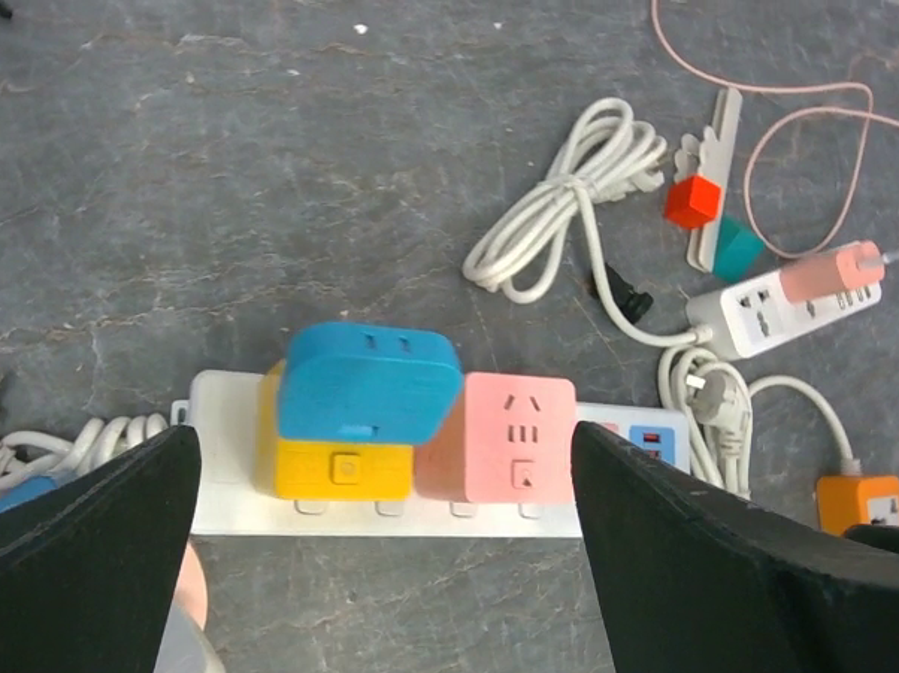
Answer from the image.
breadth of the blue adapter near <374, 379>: 6.6 centimeters.
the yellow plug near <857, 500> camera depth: 44.7 centimeters.
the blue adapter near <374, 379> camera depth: 23.2 centimeters.
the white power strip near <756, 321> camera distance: 43.4 centimeters.
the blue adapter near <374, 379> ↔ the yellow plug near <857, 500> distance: 40.7 centimeters.
